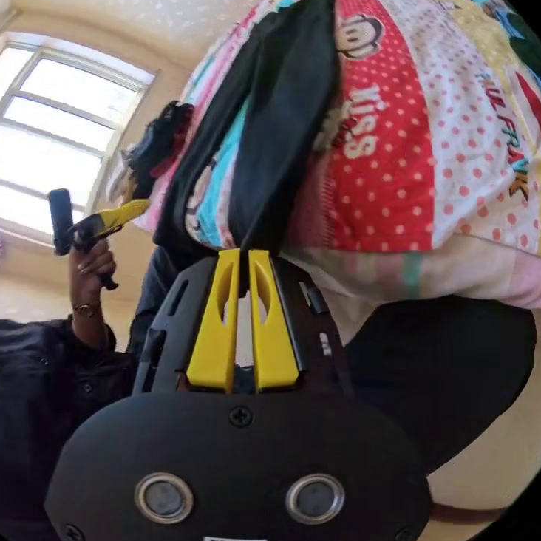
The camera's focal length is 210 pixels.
Operator: Check if point (378, 190) is closer to camera than point (65, 288).
[A] Yes [B] No
Robot: [A] Yes
Operator: Where along the depth axis is point (145, 165), counting from the camera?
[A] 67.0 centimetres [B] 132.0 centimetres
Robot: [A] 67.0 centimetres
Operator: Please report the distance between the lens and point (392, 218).
[A] 29.9 centimetres [B] 15.9 centimetres
Robot: [B] 15.9 centimetres
Operator: Checking: how far is point (411, 272) from my camera right now?
[A] 4.3 centimetres [B] 8.4 centimetres [C] 16.4 centimetres
Robot: [C] 16.4 centimetres
Operator: How far from the camera would you say point (93, 177) is?
[A] 505.2 centimetres [B] 123.0 centimetres [C] 197.0 centimetres [D] 315.5 centimetres
Robot: [B] 123.0 centimetres
Operator: Quick one: depth of point (133, 182)?
[A] 72.5 centimetres [B] 142.3 centimetres
Robot: [A] 72.5 centimetres
Operator: Next, the distance between point (378, 190) and point (133, 182).
[A] 166.9 centimetres [B] 94.0 centimetres
Robot: [B] 94.0 centimetres
